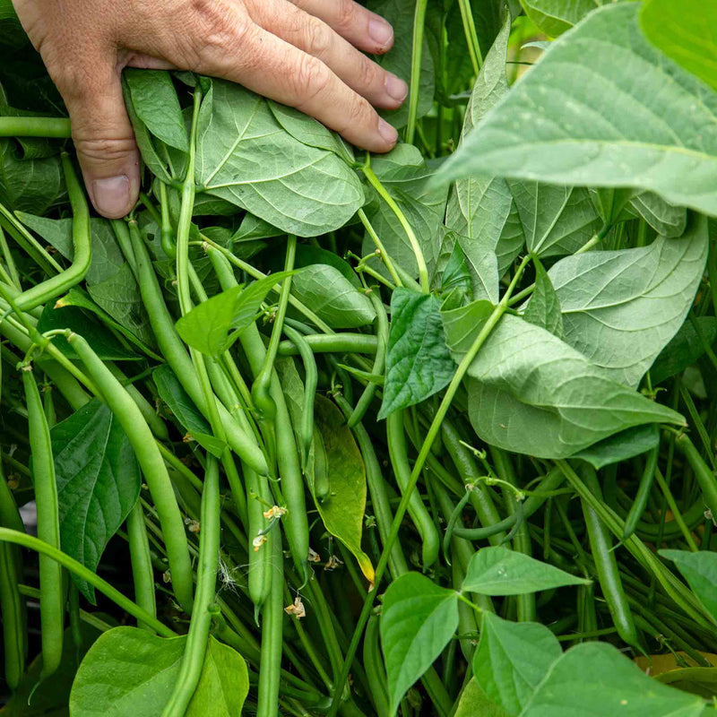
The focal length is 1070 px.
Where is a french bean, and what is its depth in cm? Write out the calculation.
Position in the image: (46, 527)
Opposite edges: (30, 366), (54, 672)
Span in pixels = √((54 - 30)² + (672 - 366)²) = 307 px
Real span ≈ 12.5 cm
Depth = focal length · real span / span in pixels = 1070 · 12.5 / 307 = 43.6 cm
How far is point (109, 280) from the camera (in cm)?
47.6
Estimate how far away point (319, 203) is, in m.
0.49
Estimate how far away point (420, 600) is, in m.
0.39
